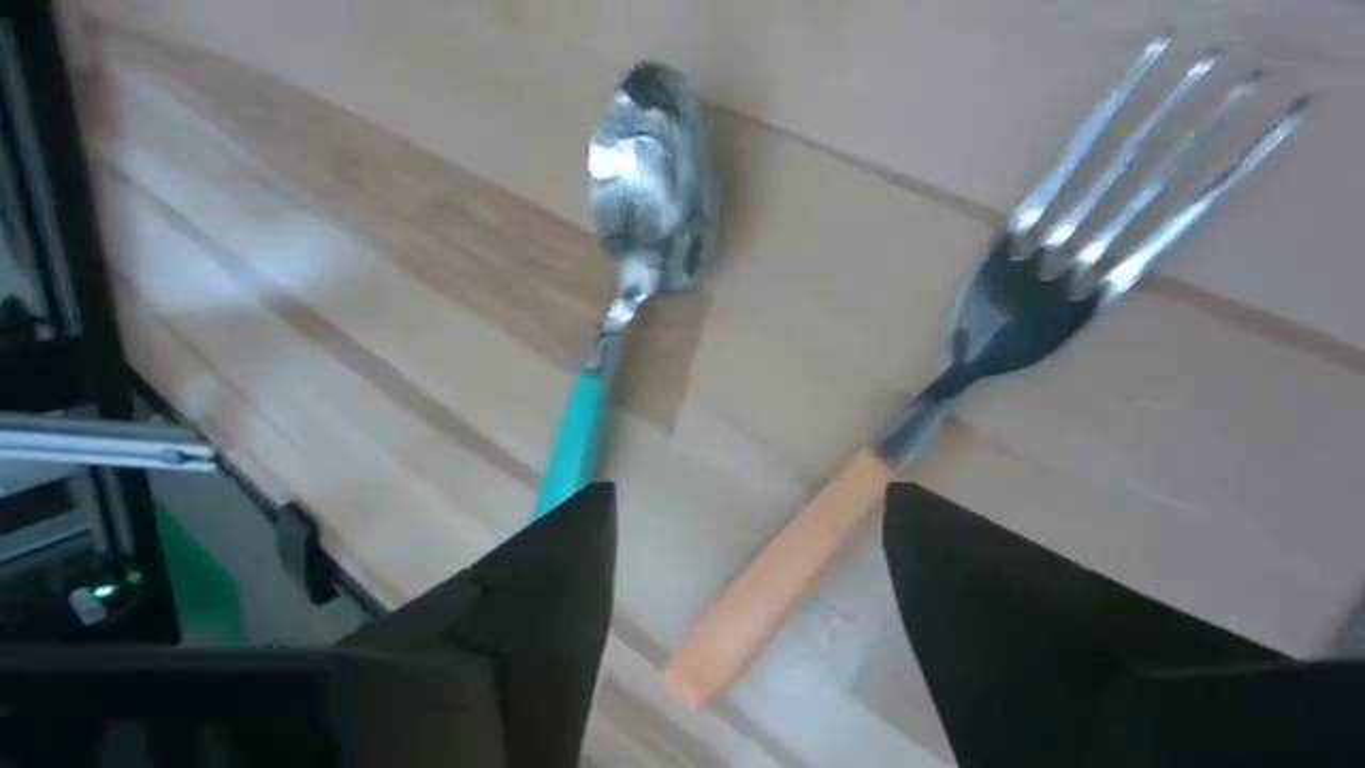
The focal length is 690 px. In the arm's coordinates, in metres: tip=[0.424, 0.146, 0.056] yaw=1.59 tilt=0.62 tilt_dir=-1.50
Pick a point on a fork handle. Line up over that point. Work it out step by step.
Fork handle: at (779, 577)
Going straight down, the gripper lands at: (889, 387)
Gap right in the image ≈ -0.021 m
Gap up in the image ≈ -0.058 m
Image right, in the arm's axes = (cos(yaw), sin(yaw)) = (cos(1.59), sin(1.59)) = (-0.019, 1.000)
Image up, in the arm's axes = (-sin(yaw), cos(yaw)) = (-1.000, -0.019)
Move = gap right · image right + gap up · image up = -0.021 · (-0.019, 1.000) + (-0.058) · (-1.000, -0.019) = (0.058, -0.020) m
New position = tip + move = (0.424, 0.146) + (0.058, -0.020) = (0.482, 0.126) m
Distance to move = √(0.058² + (-0.020)²) = 0.061 m
Lined up before the move (within 0.02 m)? 0.061 ≥ 0.02, so no
